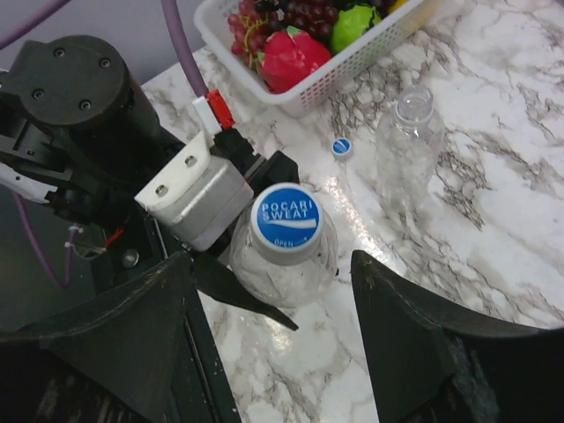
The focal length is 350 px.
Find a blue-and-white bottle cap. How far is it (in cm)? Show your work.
Position in the image: (286, 213)
Edge pixels: (286, 182), (286, 264)
Span in the image = 264 - 182 = 82 px
Real span ≈ 3.4 cm
Depth = focal length × real span / span in the image = 350 × 3.4 / 82 = 14.5 cm
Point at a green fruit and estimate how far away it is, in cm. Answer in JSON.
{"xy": [353, 22], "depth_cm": 48.0}
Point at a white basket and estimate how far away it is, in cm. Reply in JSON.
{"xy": [386, 35], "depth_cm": 48.4}
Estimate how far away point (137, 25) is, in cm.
61.6
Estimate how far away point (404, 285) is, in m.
0.100
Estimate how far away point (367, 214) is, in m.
0.473
